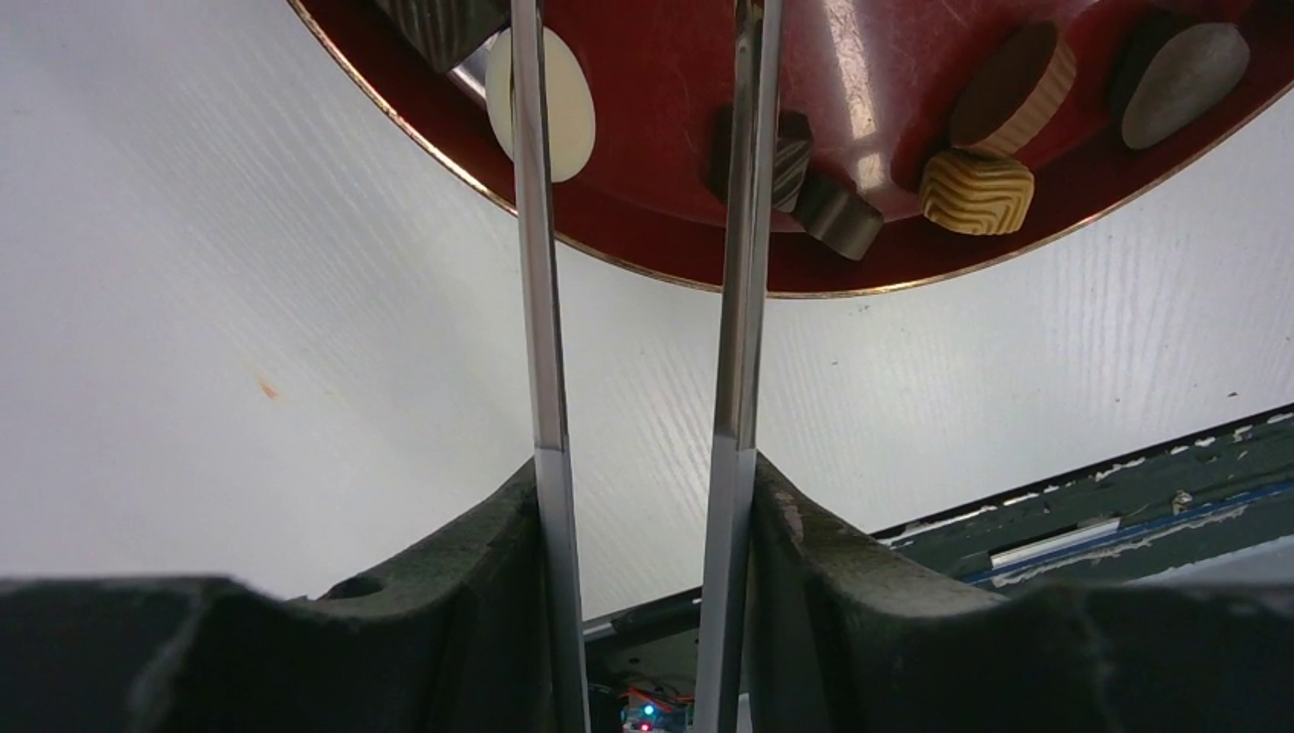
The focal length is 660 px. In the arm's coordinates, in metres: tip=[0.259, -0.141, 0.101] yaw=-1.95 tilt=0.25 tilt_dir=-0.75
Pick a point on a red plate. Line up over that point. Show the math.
Red plate: pixel (882, 57)
Where the gripper would land: (624, 258)
Gap right in the picture ≈ 0.076 m
Gap up in the picture ≈ 0.063 m
Picture right, in the arm's axes = (cos(yaw), sin(yaw)) = (cos(-1.95), sin(-1.95)) = (-0.370, -0.929)
Picture up, in the arm's axes = (-sin(yaw), cos(yaw)) = (0.929, -0.370)
Move = gap right × picture right + gap up × picture up = 0.076 × (-0.370, -0.929) + 0.063 × (0.929, -0.370) = (0.030, -0.094) m
Target = tip + move = (0.259, -0.141) + (0.030, -0.094) = (0.289, -0.235) m
Distance to move = √(0.030² + (-0.094)²) = 0.099 m
Lined up to begin with (within 0.02 m)? 0.099 ≥ 0.02, so no
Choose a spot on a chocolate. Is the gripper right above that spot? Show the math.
Chocolate: pixel (1017, 90)
Where the gripper would land: (624, 258)
Gap right in the picture ≈ 0.107 m
Gap up in the picture ≈ 0.058 m
Picture right, in the arm's axes = (cos(yaw), sin(yaw)) = (cos(-1.95), sin(-1.95)) = (-0.370, -0.929)
Picture up, in the arm's axes = (-sin(yaw), cos(yaw)) = (0.929, -0.370)
Move = gap right × picture right + gap up × picture up = 0.107 × (-0.370, -0.929) + 0.058 × (0.929, -0.370) = (0.014, -0.121) m
Target = tip + move = (0.259, -0.141) + (0.014, -0.121) = (0.273, -0.262) m
Distance to move = √(0.014² + (-0.121)²) = 0.122 m
Lined up (within 0.02 m)? 0.122 ≥ 0.02, so no
